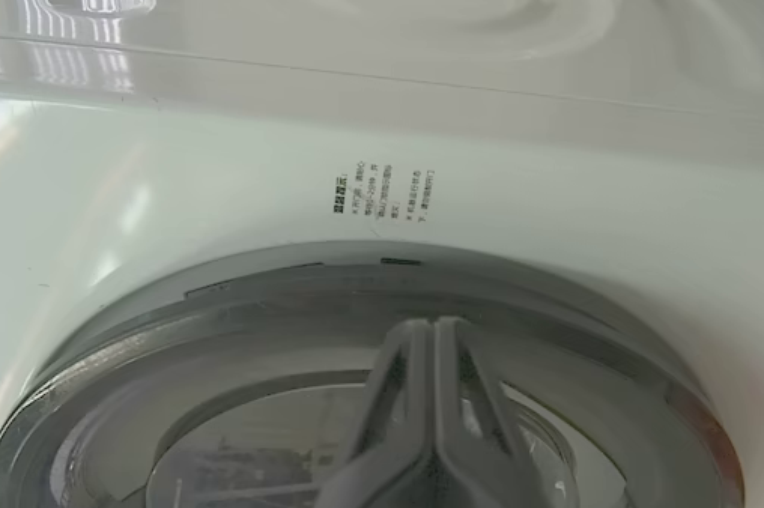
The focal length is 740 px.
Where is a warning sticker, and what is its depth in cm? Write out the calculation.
Pixel: (381, 191)
Endpoints: (332, 187), (431, 196)
Size in the image = √((431 - 332)² + (196 - 187)²) = 99 px
Physical size ≈ 5.0 cm
Depth = focal length × physical size / size in the image = 740 × 5.0 / 99 = 37.4 cm
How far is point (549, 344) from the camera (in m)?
0.384
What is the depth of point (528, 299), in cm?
37.5
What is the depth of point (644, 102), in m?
0.397
